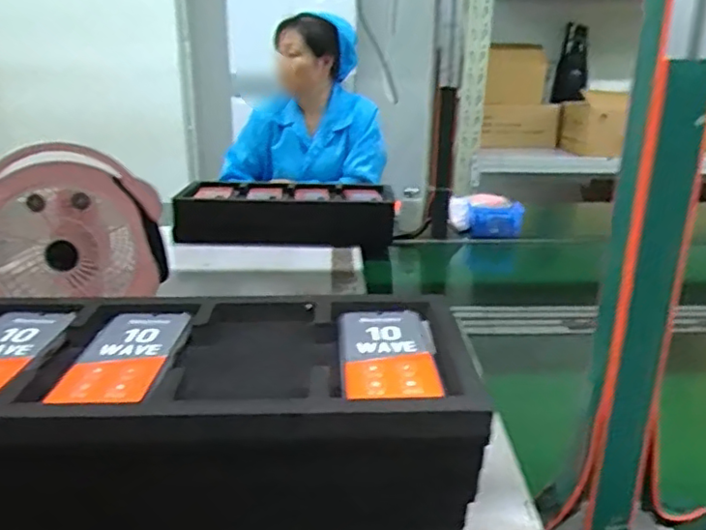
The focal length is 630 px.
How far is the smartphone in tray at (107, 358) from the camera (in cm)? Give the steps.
Edge pixels: (42, 402), (191, 316)
True size ≈ 15.1 cm
Size in the image = √((191 − 42)² + (402 − 316)²) = 172 px
Distance = focal length × true size / size in the image = 630 × 15.1 / 172 = 55.3 cm
